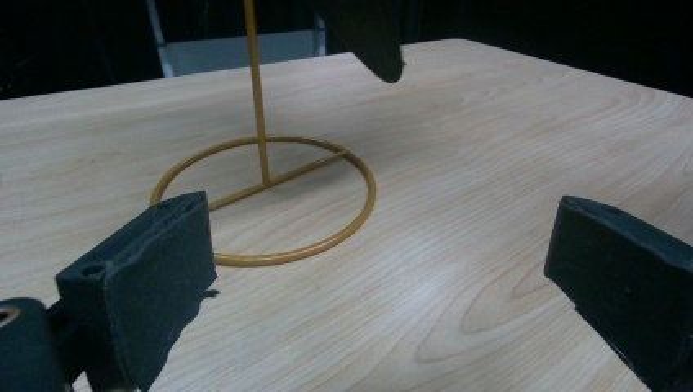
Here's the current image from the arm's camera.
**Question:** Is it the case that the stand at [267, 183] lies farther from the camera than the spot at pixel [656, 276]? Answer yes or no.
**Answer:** Yes.

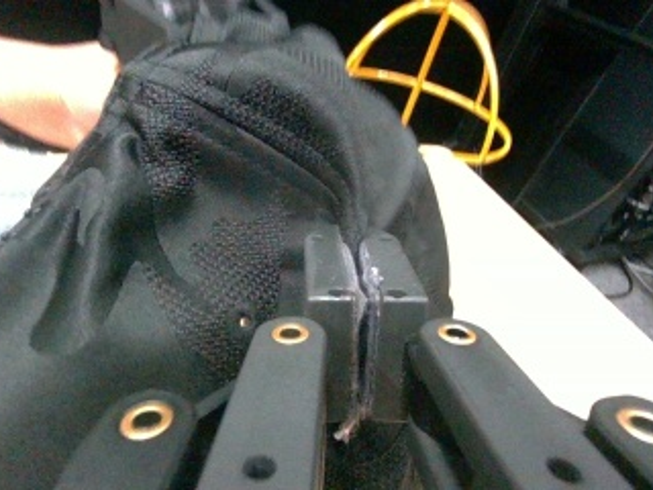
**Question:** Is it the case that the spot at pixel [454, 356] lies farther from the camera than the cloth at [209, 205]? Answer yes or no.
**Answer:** No.

